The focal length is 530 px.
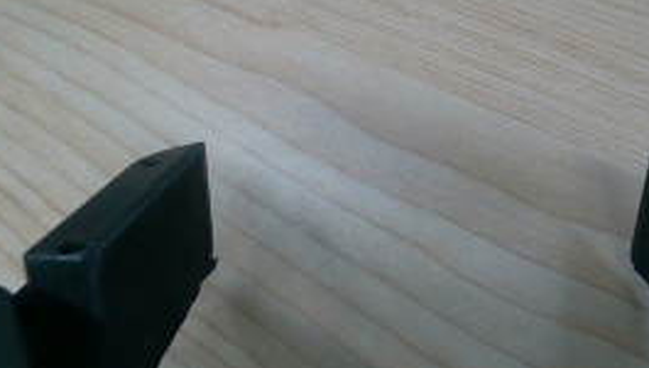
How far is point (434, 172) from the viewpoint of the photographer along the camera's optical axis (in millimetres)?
119

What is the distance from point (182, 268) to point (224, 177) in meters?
0.044

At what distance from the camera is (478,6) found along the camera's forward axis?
0.140 meters

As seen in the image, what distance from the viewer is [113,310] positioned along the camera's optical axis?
6.6 cm

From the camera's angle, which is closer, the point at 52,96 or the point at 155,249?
the point at 155,249

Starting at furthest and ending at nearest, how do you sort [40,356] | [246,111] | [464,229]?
[246,111] > [464,229] > [40,356]

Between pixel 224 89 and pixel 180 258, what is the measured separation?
0.211 ft

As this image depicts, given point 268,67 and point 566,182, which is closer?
point 566,182

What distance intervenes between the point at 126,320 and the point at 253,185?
57mm

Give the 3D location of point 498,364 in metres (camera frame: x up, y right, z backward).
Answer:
(-0.034, 0.033, -0.099)

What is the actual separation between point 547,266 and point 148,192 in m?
0.078

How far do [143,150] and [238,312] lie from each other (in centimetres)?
4.7

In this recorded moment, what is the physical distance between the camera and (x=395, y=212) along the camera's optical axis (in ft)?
0.379

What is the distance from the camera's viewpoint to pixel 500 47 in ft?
0.434

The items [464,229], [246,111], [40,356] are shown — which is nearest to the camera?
[40,356]

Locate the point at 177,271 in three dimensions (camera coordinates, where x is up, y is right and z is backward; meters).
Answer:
(-0.013, -0.021, -0.082)

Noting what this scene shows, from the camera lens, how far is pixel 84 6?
0.156 metres

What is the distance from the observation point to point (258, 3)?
14.9cm

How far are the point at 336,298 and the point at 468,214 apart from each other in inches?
1.30

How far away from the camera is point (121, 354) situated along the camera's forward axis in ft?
0.226

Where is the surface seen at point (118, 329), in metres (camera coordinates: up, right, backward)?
(-0.018, -0.025, -0.068)

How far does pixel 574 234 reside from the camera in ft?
0.355
